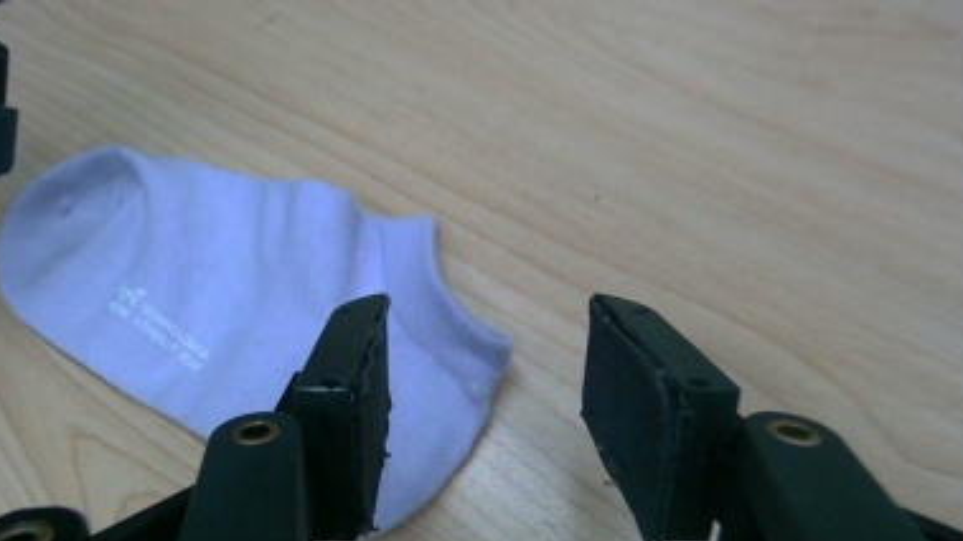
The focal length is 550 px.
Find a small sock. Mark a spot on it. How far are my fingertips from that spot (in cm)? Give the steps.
Where the fingertips would meet: at (484, 336), depth ≈ 11.2 cm
Small sock: at (181, 265), depth ≈ 17.8 cm
Ahead = object depth − fingertip depth = 17.8 − 11.2 = 6.6 cm
Right of the fingertips ≈ -9.3 cm
Down from the fingertips ≈ -1.9 cm
Total distance = √(ahead² + right² + down²) = √(6.6² + (-9.3)² + (-1.9)²) = 11.6 cm
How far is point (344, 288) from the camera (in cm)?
16.0
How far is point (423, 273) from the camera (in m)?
0.16
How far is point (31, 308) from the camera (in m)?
0.18
